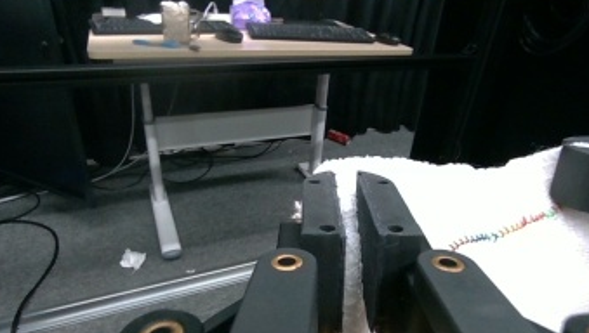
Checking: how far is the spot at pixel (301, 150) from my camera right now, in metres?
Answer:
approx. 2.174 m
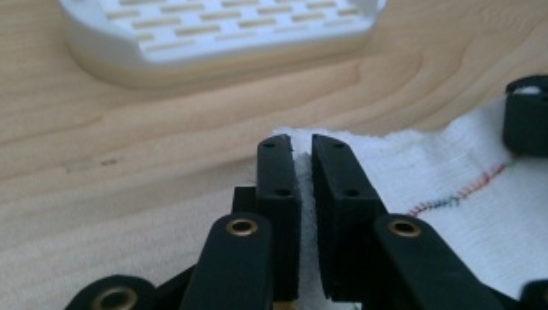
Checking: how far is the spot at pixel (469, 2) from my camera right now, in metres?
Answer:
approx. 0.297 m
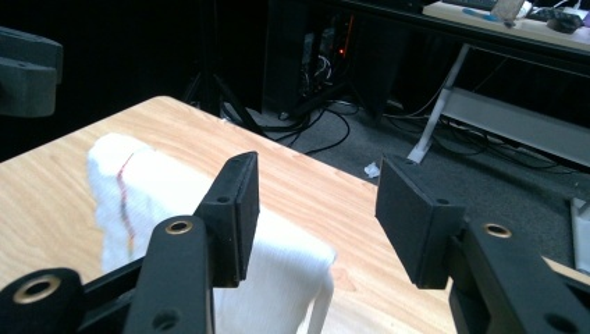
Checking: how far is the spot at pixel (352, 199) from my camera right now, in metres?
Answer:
approx. 0.431 m
